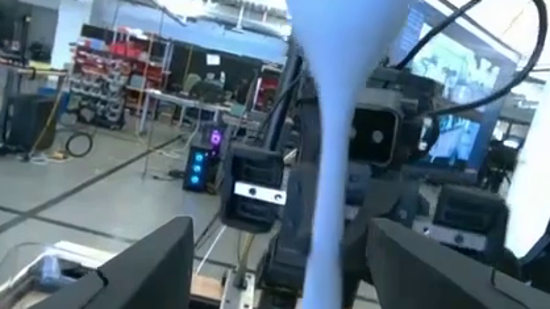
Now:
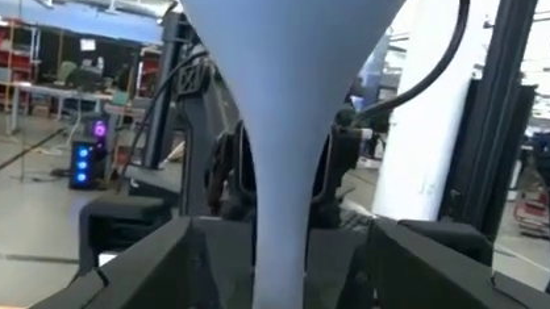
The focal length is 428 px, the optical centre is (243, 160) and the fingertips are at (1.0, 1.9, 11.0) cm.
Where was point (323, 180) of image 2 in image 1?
[389, 152]
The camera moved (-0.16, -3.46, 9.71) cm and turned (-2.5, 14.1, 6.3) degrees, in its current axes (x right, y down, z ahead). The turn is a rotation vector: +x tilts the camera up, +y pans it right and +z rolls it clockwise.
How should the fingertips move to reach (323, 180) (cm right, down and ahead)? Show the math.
Match in image 1: (389, 152)
Lens distortion: small
Corrected for the turn = (389, 152) rotated by (2.5, -14.1, -6.3) degrees = (276, 125)
Parallax in y = 125 − 180 = -55 px
Pixels from centre = 125 − 160 = -35 px
Depth = (focal length × move down − pixels from centre × move ahead) / parallax = (428 × (-3.46) − (-35) × 9.71) / (-55) = (-1480.88 − (-339.85)) / (-55) = -1141.03 / (-55) = 20.7 cm
Right of the camera = (x − centre x) × depth / focal length = (323 − 243) × 20.7 / 428 = 3.9 cm
Down from the camera = (y − centre y) × depth / focal length = (180 − 160) × 20.7 / 428 = 1.0 cm
Offset = (right, down, depth) − fingertips = (3.9, 1.0, 20.7) − (1.0, 1.9, 11.0) = (2.9, -0.9, 9.7) cm
Between the fingers? no
